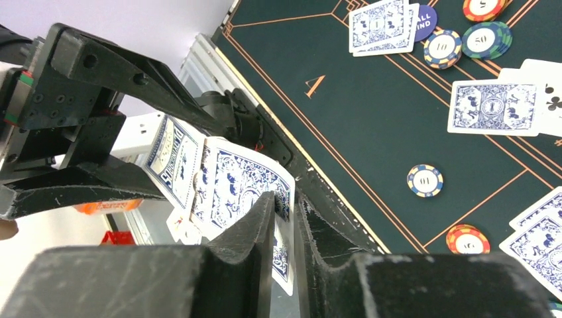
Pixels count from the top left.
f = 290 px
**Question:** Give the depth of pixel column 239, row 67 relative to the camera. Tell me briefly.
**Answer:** 23.1 inches.

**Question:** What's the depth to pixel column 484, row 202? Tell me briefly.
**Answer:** Depth: 13.3 inches.

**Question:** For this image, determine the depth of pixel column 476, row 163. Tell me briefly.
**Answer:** Close to 13.4 inches.

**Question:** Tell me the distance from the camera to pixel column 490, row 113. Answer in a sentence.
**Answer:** Pixel column 490, row 113 sits about 13.1 inches away.

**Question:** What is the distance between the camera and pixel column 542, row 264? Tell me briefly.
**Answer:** 11.9 inches.

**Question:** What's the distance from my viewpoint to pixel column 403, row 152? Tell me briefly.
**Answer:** About 15.5 inches from the camera.

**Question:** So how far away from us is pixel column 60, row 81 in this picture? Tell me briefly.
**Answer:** 6.3 inches.

